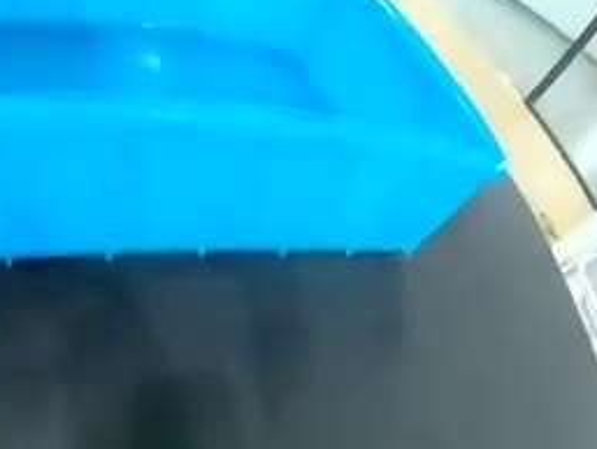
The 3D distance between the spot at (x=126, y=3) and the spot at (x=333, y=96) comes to 12.4 centimeters.
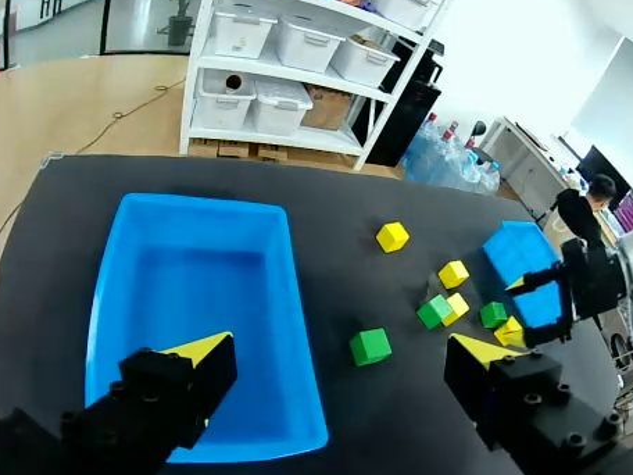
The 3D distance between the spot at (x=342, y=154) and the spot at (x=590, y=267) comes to 184.6 centimeters.
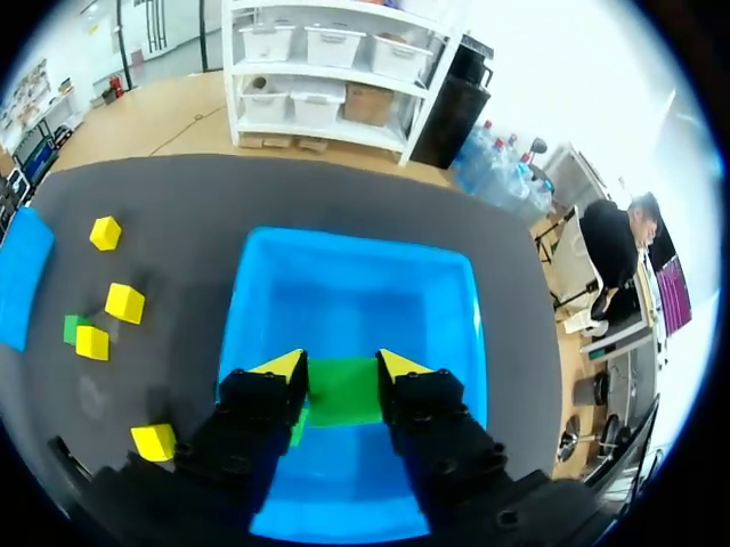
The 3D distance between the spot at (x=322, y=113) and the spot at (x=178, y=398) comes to 137.7 centimeters.
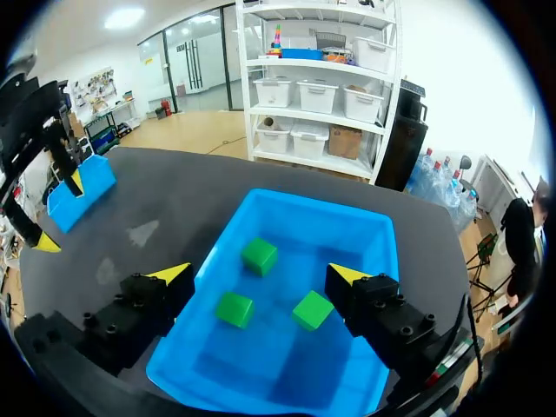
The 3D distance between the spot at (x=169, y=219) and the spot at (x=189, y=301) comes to 19.8 centimeters.
